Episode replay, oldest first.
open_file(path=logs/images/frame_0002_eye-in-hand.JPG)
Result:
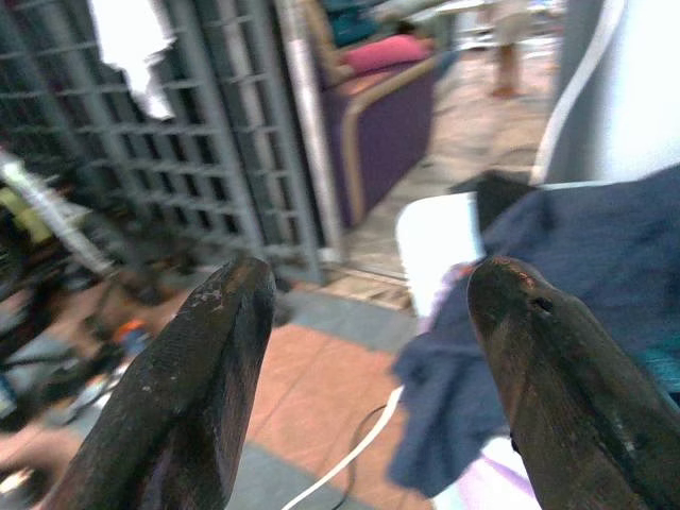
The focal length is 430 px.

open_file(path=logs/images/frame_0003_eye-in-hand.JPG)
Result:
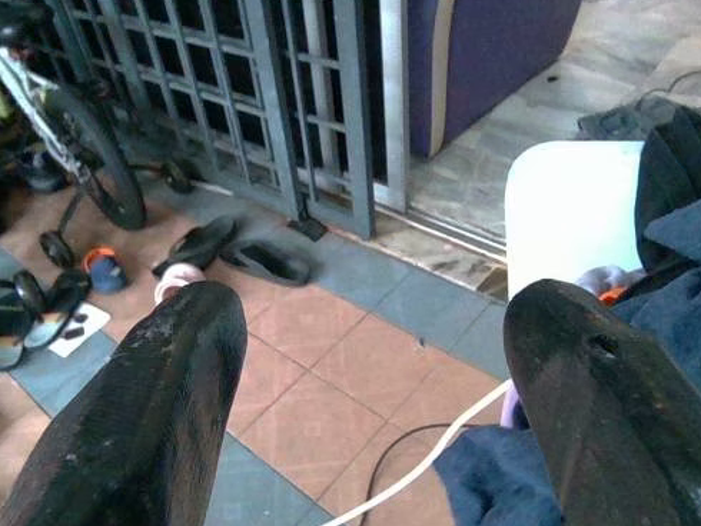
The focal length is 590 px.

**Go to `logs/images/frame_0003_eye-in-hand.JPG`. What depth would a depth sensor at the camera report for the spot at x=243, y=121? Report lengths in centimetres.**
132 centimeters.

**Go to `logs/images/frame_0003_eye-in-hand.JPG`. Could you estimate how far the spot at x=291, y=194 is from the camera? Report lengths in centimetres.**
Maybe 129 centimeters.

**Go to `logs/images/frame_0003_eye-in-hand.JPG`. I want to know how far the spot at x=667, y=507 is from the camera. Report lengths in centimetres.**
6 centimeters, roughly.

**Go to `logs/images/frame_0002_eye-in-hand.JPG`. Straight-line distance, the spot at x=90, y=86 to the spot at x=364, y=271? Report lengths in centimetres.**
I get 101 centimeters.

